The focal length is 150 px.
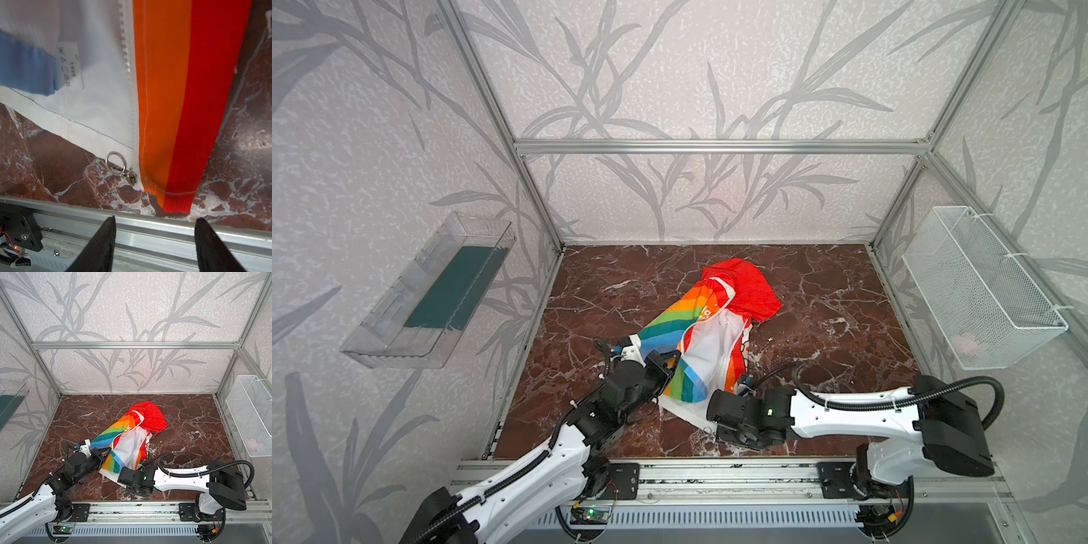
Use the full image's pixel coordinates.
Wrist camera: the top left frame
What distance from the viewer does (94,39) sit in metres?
0.111

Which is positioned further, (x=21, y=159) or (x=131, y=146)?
(x=21, y=159)

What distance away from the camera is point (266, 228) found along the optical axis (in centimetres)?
10.7

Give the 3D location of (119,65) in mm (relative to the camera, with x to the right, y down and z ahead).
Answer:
(-11, -47, 111)

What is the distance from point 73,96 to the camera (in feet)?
0.450

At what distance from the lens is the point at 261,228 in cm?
10.8

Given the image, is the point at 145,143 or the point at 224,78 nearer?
the point at 224,78

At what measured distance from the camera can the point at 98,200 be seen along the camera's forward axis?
0.566ft

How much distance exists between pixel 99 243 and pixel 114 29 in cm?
11.6

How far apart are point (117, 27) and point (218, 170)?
4.61 inches

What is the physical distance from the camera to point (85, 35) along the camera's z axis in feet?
0.367

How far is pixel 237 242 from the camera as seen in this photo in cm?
11.9

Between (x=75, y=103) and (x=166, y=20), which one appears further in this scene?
(x=75, y=103)

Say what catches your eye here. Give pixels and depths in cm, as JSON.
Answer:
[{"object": "small metal slider", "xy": [131, 177], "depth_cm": 14.2}, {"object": "white care label", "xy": [70, 68], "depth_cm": 12.7}]

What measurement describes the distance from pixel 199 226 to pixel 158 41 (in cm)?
9.9

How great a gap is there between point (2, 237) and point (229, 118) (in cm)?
35.3

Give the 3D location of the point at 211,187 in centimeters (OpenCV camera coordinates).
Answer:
(6.0, 3.8, 11.5)

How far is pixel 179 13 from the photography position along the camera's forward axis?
3.04 inches
